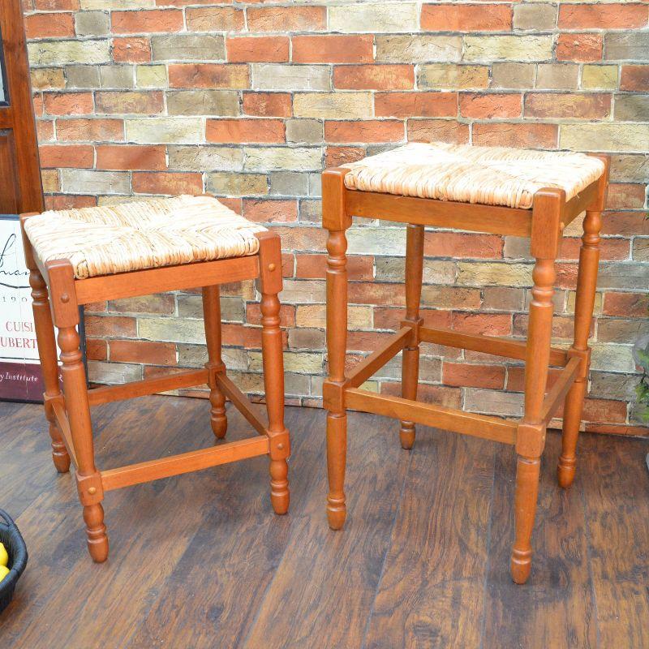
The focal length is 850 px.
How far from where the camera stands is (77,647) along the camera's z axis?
1536 mm

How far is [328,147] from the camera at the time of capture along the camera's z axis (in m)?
2.16

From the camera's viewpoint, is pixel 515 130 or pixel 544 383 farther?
pixel 515 130

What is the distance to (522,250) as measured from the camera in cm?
214

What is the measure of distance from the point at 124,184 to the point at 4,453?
774 mm

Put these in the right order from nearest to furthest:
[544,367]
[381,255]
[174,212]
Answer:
[544,367]
[174,212]
[381,255]

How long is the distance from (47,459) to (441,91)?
4.41ft

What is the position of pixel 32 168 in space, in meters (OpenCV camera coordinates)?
(-0.83, -0.45, 2.44)

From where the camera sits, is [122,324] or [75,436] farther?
[122,324]

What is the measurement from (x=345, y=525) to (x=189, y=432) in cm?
60

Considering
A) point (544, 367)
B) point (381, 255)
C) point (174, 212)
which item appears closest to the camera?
point (544, 367)

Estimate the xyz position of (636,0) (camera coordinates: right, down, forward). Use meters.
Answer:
(0.70, -0.73, 1.91)

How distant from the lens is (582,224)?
2033 millimetres

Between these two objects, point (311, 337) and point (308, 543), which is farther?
point (311, 337)

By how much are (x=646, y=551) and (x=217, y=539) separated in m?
0.90

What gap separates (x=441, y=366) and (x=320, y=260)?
432 mm

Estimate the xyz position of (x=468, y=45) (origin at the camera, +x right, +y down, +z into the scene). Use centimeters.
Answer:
(34, -66, 203)

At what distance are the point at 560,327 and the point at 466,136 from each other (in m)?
0.54

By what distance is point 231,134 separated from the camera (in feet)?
7.27

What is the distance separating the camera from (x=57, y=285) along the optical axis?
1565 millimetres

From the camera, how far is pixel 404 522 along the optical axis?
1.89 m

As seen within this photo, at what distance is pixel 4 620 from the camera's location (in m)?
1.61

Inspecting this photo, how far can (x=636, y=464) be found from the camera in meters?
2.11
